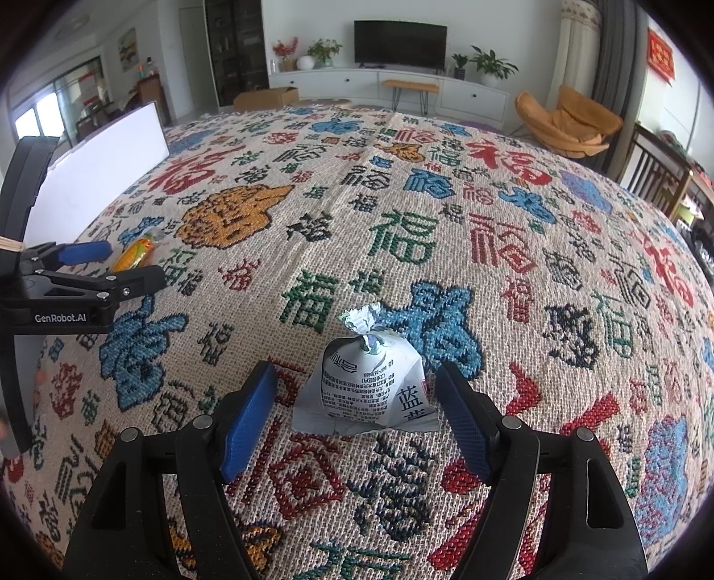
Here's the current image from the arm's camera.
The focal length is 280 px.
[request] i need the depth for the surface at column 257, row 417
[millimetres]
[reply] 86 mm
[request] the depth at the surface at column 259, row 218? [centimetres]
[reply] 20.1 cm
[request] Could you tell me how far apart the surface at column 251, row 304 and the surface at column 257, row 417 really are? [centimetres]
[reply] 7.6 cm
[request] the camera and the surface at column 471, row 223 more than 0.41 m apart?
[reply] No
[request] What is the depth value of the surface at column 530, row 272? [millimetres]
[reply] 161 mm
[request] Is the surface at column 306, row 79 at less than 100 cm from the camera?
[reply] No
